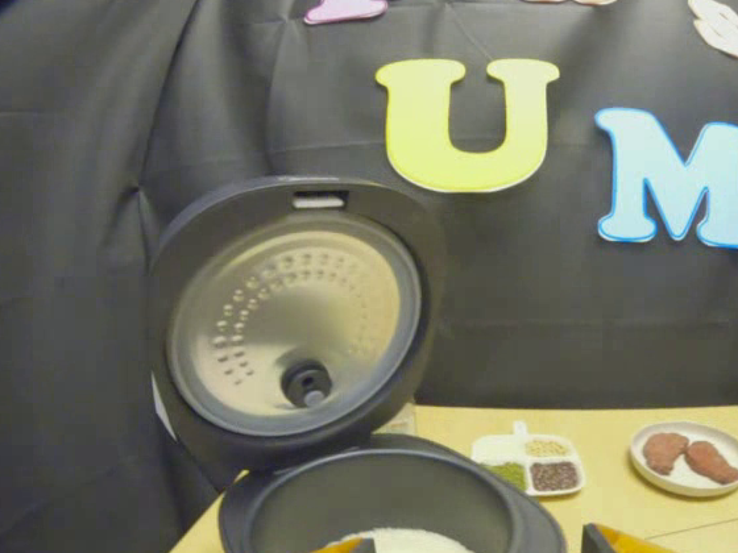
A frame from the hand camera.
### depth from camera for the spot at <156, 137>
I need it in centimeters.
89.0 centimeters

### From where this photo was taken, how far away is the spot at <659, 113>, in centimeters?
65.8 centimeters

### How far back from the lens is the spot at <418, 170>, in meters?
0.793 meters

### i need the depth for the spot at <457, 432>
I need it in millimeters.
677 millimeters

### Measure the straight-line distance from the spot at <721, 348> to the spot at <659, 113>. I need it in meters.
0.603 meters

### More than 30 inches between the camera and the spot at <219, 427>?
nope

